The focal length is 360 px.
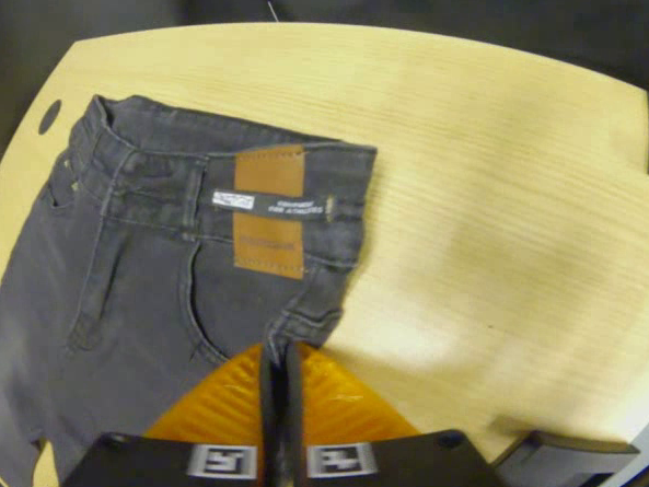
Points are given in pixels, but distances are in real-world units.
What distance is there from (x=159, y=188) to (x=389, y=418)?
0.544 feet

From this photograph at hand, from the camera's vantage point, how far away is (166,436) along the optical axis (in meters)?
0.08

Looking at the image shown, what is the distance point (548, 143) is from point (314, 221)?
0.336ft

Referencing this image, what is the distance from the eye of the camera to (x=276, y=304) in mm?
145

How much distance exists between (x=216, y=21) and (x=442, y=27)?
50.3cm

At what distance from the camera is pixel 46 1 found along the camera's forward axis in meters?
0.28

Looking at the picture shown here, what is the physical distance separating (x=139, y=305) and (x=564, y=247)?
200 millimetres

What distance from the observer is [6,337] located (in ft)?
0.77

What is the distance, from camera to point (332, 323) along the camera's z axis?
13.7 cm

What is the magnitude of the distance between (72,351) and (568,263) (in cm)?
28.1

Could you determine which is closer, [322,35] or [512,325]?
[512,325]

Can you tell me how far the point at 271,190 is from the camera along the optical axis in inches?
5.71

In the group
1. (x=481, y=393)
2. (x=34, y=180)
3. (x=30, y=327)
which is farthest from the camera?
(x=34, y=180)

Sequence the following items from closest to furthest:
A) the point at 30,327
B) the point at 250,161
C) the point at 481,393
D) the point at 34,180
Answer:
the point at 481,393
the point at 250,161
the point at 30,327
the point at 34,180

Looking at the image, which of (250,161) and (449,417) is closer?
(449,417)

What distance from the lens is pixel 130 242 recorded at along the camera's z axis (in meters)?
0.18

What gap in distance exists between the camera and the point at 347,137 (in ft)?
0.48

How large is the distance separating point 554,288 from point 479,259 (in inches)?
1.28

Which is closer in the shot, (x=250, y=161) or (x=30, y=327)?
(x=250, y=161)

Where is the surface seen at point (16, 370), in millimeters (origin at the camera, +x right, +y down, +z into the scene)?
(-281, 153, 216)

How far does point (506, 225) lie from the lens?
0.12m

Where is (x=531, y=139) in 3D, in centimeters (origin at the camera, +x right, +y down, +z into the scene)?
(8.4, -4.3, 11.6)

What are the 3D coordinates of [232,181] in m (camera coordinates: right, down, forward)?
(-0.042, -0.032, 0.155)
